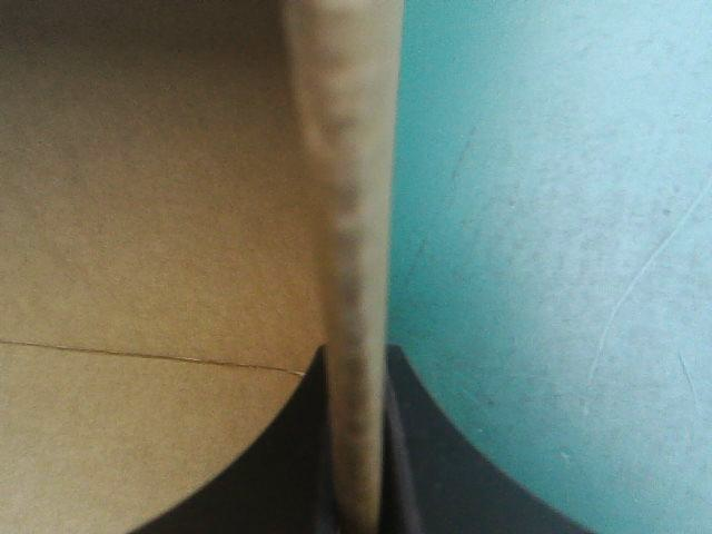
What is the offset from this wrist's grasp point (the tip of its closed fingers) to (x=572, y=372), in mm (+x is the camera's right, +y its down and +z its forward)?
(72, 12, 63)

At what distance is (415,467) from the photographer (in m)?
0.074

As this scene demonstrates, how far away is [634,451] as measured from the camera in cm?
17.5

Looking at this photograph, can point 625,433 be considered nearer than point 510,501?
No

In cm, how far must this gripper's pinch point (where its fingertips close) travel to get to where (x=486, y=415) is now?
8.4

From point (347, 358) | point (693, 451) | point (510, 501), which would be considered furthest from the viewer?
point (693, 451)

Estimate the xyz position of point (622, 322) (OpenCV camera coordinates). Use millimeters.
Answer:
(90, 27, 186)

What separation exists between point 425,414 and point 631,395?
122 millimetres

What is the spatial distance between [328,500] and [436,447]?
20 mm

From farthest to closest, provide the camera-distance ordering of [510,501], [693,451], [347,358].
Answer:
[693,451], [347,358], [510,501]

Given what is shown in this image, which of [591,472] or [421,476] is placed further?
[591,472]

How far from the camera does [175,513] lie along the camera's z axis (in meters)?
0.062

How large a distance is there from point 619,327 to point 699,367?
26 mm

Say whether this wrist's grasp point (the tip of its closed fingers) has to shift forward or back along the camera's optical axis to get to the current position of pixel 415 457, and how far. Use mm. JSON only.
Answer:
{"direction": "back", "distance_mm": 45}

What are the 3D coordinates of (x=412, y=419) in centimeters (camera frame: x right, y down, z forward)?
(0.9, 2.8, 8.8)

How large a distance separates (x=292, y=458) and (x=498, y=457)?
13.0 cm

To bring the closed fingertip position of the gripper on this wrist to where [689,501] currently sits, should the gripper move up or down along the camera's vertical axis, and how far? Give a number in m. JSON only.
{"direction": "down", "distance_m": 0.046}

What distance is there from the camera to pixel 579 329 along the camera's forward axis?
7.34 inches

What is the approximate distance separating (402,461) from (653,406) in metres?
0.137

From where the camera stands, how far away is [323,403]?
9.2 cm

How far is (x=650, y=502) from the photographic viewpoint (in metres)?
0.170

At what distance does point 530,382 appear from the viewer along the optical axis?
18.7 centimetres

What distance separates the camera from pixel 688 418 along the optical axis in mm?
173

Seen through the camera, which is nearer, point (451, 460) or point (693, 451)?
point (451, 460)

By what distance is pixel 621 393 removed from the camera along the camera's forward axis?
0.595 feet

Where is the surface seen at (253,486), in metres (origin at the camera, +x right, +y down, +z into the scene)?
(-0.013, 0.030, 0.069)
